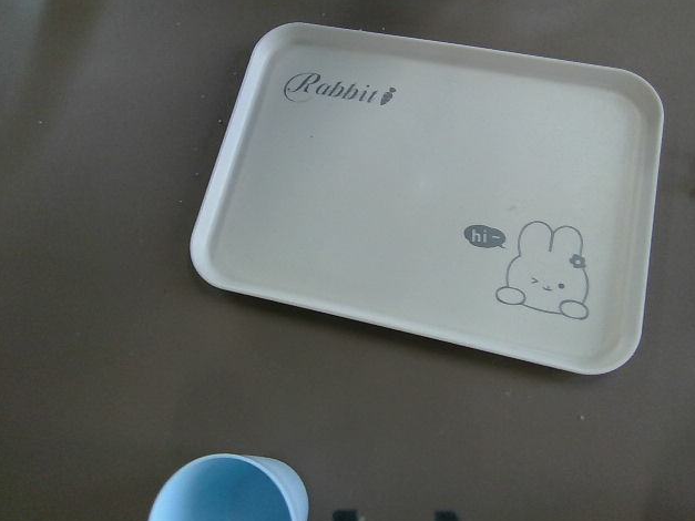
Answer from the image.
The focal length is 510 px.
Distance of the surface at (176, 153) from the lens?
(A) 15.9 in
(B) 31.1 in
A
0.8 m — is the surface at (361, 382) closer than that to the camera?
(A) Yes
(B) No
A
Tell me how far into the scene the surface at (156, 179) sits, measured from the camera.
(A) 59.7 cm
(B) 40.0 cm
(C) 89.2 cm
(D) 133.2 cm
B
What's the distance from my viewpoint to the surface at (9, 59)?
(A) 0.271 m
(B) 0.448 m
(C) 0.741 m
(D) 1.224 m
B
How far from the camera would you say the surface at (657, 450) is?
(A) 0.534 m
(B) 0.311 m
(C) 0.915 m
B
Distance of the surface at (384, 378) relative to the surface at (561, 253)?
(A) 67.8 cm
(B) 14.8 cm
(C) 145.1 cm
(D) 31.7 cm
B
